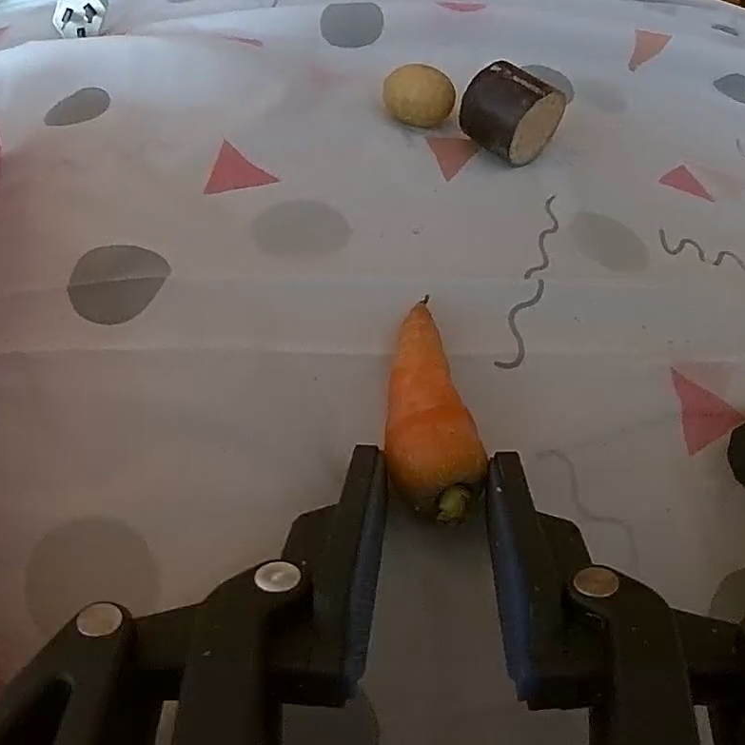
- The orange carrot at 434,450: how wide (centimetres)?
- 1.7 centimetres
